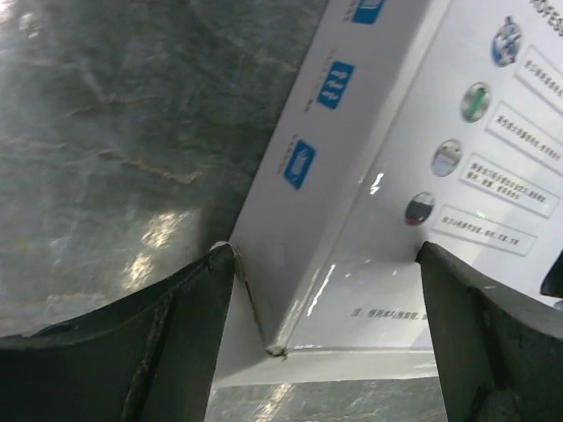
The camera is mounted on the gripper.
Q1. Does the direction the gripper faces take it within 3.7 cm of the box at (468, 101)? Return a boolean.
A1. False

Q2. How far ahead of the fingertips is the box, measured along the gripper's pointing direction? Use a full sentence.
A2. Counting only the direction the gripper points, the box is ahead of the jaw tips by 2.7 cm.

